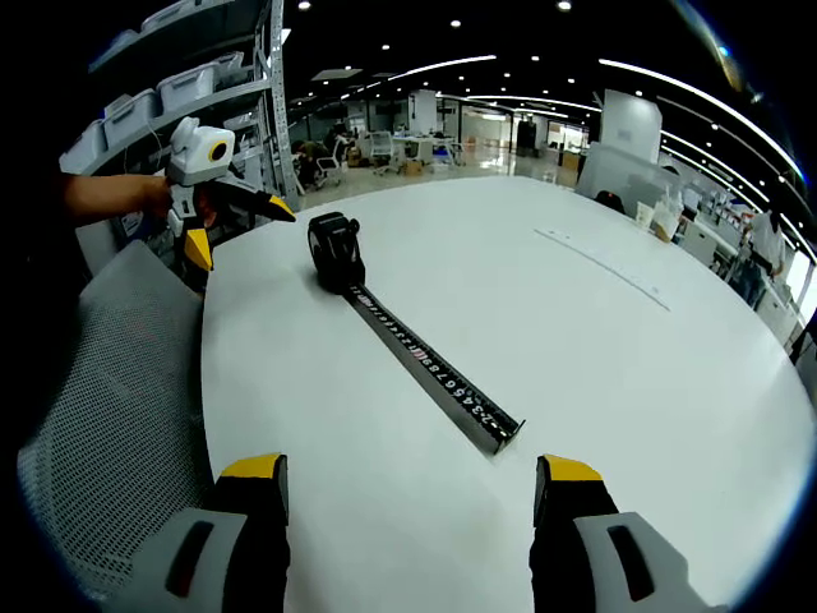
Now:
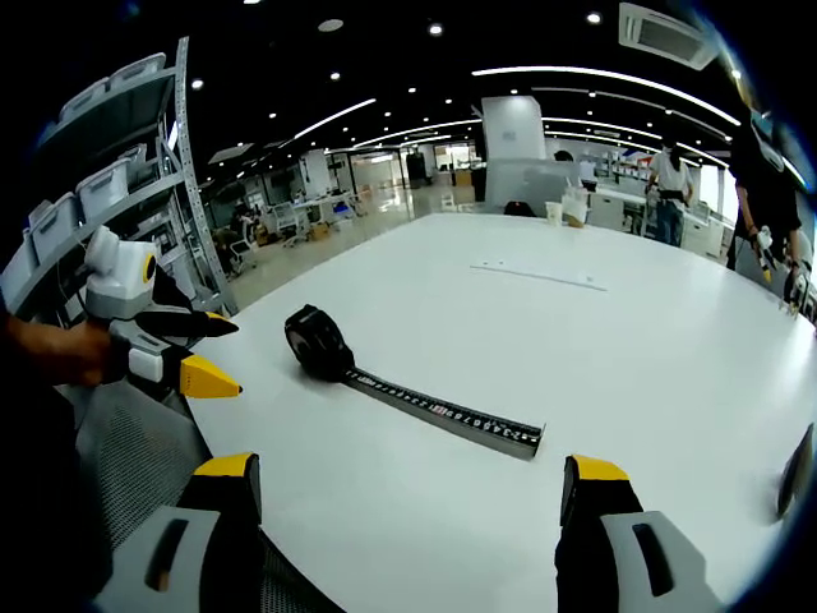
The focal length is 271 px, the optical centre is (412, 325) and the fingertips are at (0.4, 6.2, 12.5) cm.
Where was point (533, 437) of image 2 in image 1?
[503, 430]
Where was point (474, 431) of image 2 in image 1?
[443, 393]
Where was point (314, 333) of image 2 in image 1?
[327, 236]
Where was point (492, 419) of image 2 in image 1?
[469, 387]
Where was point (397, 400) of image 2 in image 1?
[383, 328]
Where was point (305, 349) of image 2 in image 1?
[318, 252]
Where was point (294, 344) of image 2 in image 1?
[312, 246]
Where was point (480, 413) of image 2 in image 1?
[460, 374]
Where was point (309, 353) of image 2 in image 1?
[320, 256]
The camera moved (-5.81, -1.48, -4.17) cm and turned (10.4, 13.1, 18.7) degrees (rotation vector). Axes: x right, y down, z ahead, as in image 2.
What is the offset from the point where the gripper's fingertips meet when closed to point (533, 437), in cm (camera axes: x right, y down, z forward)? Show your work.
Match in image 1: (503, 430)
Lens distortion: too large to triangulate
Estimated depth ≈ 20.6 cm
Right of the camera ≈ 10.6 cm
Down from the camera ≈ 9.8 cm
Offset = (right, down, depth) - fingertips = (10.6, 9.8, 20.6) - (0.4, 6.2, 12.5) = (10.2, 3.6, 8.1) cm
Would the fingertips close on that exact spot? no
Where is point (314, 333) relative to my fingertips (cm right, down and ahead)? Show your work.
Match in image 1: (327, 236)
Lens distortion: small
Corrected for the turn = (327, 236) rotated by (-10.4, -13.1, -18.7) degrees = (239, 325)
Shift in x = 239 - 314 = -75 px
Pixels from centre = 239 - 412 = -173 px
Depth = (focal length · move right - pixels from centre · move ahead) / shift = (271 · (-5.81) - (-173) · (-4.17)) / (-75) = (-1574.51 - 721.41) / (-75) = -2295.92 / (-75) = 30.6 cm
Right of the camera ≈ -11.5 cm
Down from the camera ≈ 1.0 cm
Offset = (right, down, depth) - fingertips = (-11.5, 1.0, 30.6) - (0.4, 6.2, 12.5) = (-11.9, -5.2, 18.1) cm
Would the fingertips close on that exact spot? no
